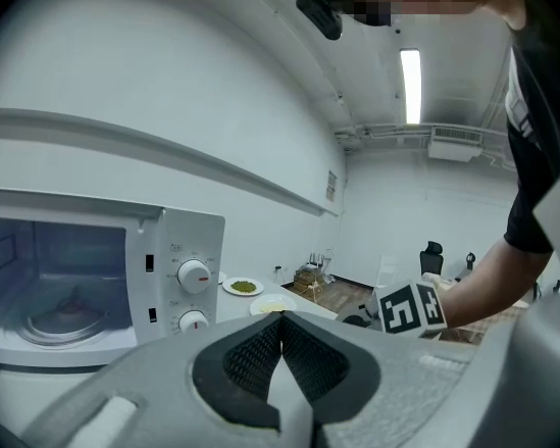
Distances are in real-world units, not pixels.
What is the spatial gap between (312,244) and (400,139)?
2.761 metres

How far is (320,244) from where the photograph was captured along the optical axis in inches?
117.00

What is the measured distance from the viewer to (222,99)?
111.4 cm

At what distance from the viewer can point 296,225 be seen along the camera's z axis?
2.356 metres

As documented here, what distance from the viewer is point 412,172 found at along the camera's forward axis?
245.5 centimetres

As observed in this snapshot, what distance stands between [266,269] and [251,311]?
5.410ft

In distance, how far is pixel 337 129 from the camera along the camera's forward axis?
103.04 inches

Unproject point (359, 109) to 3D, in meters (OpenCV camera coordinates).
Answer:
(1.365, -2.036, 2.220)

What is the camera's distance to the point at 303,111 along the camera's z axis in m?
1.963

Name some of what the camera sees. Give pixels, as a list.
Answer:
- microwave (63, 283)

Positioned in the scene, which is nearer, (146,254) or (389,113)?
(146,254)

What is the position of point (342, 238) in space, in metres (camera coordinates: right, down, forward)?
(1.379, 0.304, 3.257)

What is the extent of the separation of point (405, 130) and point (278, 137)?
242.5 cm

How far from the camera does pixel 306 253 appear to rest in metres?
2.691

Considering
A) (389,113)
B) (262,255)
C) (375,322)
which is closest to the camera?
(375,322)

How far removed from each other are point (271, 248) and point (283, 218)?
0.434m

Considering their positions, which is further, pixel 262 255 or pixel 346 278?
pixel 346 278

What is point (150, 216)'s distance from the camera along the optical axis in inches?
6.35
